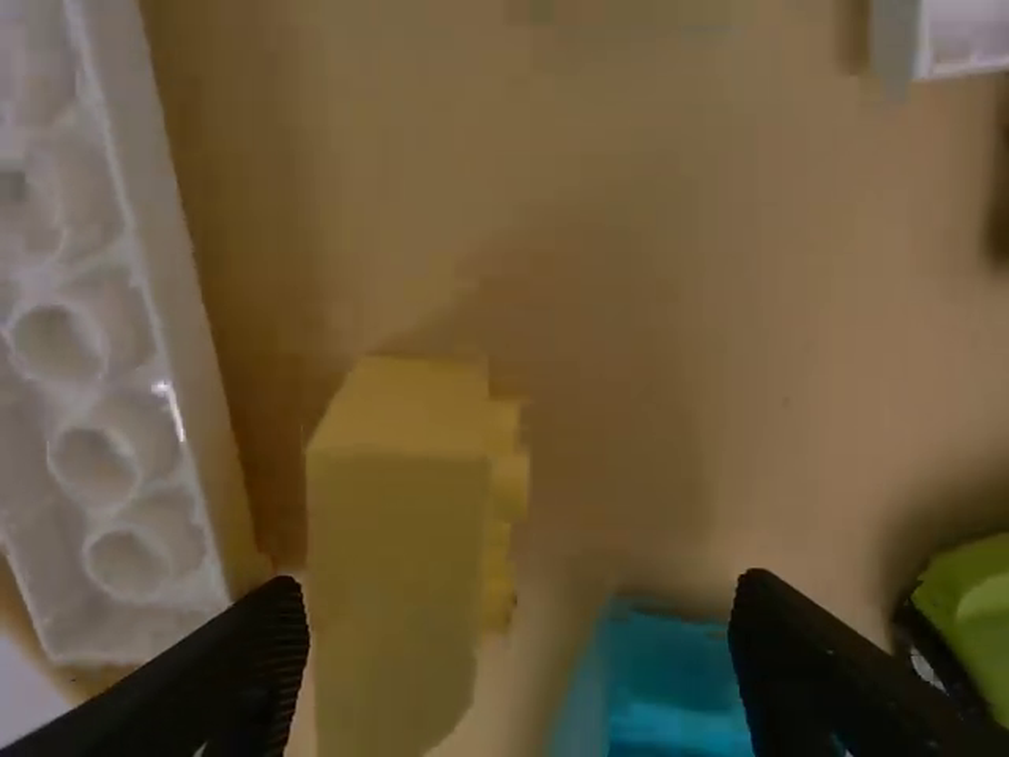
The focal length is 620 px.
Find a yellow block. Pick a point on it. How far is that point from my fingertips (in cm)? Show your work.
Where the fingertips would meet: at (521, 607), depth ≈ 9.5 cm
Yellow block: at (398, 552), depth ≈ 7.2 cm
Forward = object depth − fingertip depth = 7.2 − 9.5 = -2.3 cm
Right of the fingertips ≈ -1.4 cm
Down from the fingertips ≈ -1.5 cm
Distance = √(forward² + right² + down²) = √((-2.3)² + (-1.4)² + (-1.5)²) = 3.1 cm
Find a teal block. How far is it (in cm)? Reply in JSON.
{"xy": [672, 688], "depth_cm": 9.9}
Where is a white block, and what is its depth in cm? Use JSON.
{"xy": [133, 361], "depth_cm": 8.2}
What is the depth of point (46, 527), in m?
0.088
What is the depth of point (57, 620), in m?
0.091
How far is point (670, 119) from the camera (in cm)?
8.6
